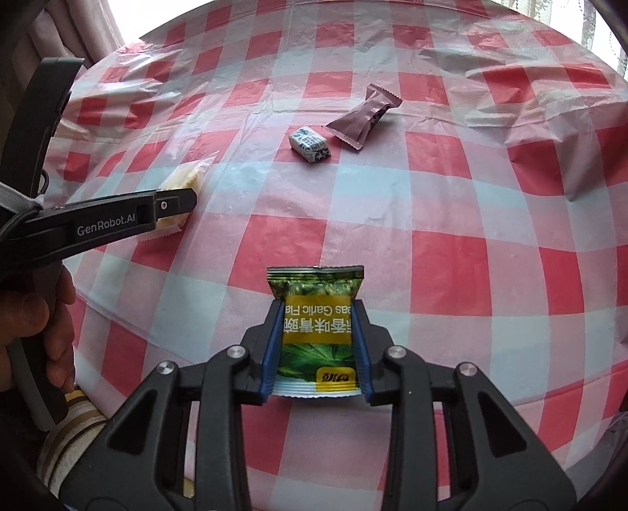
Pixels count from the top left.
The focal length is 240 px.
**Question:** I'd like the distance from the camera to the surface at 307,442. Tell me briefly.
**Answer:** Estimated at 9.8 cm.

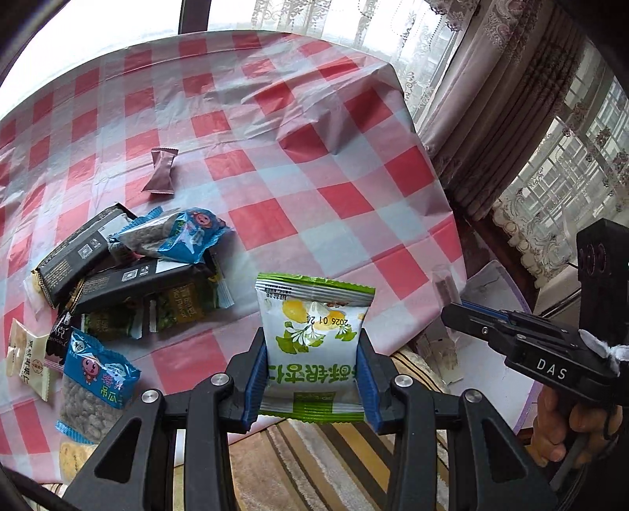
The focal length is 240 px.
**Question:** I'd like the distance from the camera to the checkered tablecloth at 315,157. Tell me briefly.
**Answer:** Estimated at 31.7 cm.

